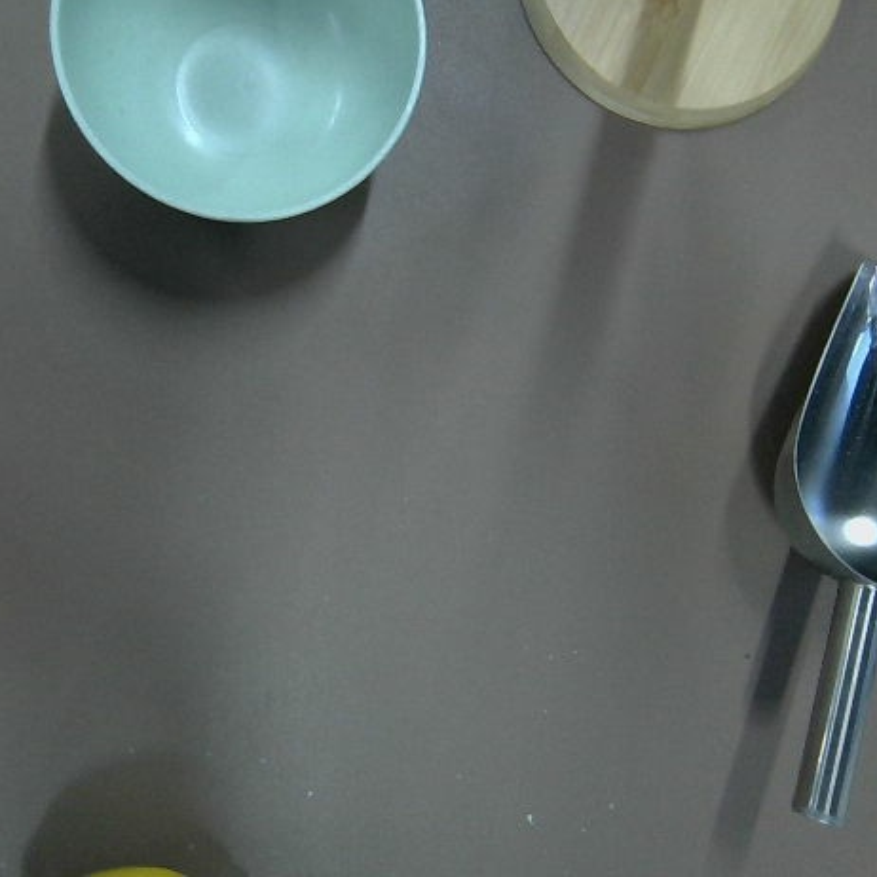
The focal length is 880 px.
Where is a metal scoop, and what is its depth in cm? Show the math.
Position in the image: (858, 467)
Edges: (858, 270), (858, 745)
Span in the image = 745 - 270 = 475 px
Actual span: about 19.5 cm
Distance from the camera = focal length * actual span / span in the image = 880 * 19.5 / 475 = 36.1 cm
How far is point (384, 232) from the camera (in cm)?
37.7
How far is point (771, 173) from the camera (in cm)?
39.3
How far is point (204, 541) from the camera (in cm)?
37.0
